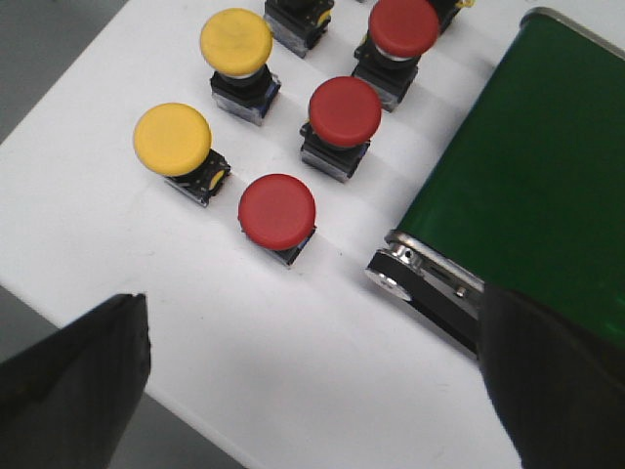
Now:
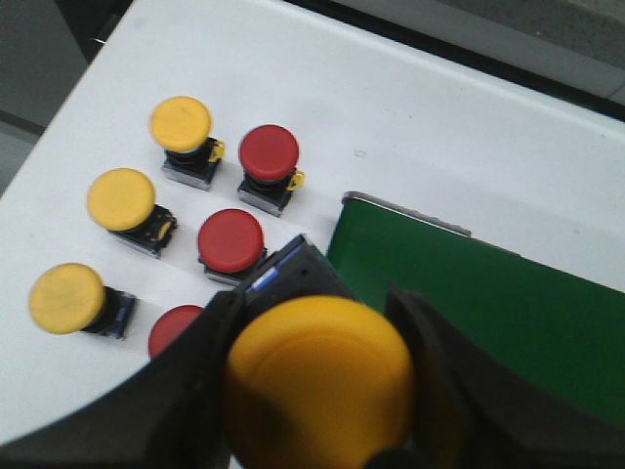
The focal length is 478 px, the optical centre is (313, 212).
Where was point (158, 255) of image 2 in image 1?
[306, 50]
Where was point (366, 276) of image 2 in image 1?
[542, 95]
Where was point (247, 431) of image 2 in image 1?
out of view
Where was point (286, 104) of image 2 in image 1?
out of view
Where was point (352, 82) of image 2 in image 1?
out of view
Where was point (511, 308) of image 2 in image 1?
out of view
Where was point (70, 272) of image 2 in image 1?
[243, 14]
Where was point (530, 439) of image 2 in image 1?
on the gripper
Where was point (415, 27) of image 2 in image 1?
out of view
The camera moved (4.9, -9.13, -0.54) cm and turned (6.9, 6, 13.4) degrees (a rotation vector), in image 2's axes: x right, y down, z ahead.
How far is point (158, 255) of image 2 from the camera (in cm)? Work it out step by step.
Same point in image 1: (306, 50)
Lens distortion: small
Corrected for the turn = (306, 50) rotated by (-6.9, -6, -13.4) degrees = (227, 122)
Parallax in y = 122 − 255 = -133 px
Pixels from centre = 122 − 212 = -90 px
Depth = (focal length × move down − pixels from centre × move ahead) ÷ parallax = (478 × (-9.13) − (-90) × (-0.54)) ÷ (-133) = (-4364.14 − 48.6) ÷ (-133) = -4412.74 ÷ (-133) = 33.2 cm
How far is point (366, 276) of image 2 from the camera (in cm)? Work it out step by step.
Same point in image 1: (542, 95)
Lens distortion: small
Corrected for the turn = (542, 95) rotated by (-6.9, -6, -13.4) degrees = (454, 117)
Parallax in y = 117 − 276 = -159 px
Pixels from centre = 117 − 212 = -95 px
Depth = (focal length × move down − pixels from centre × move ahead) ÷ parallax = (478 × (-9.13) − (-95) × (-0.54)) ÷ (-159) = (-4364.14 − 51.3) ÷ (-159) = -4415.44 ÷ (-159) = 27.8 cm
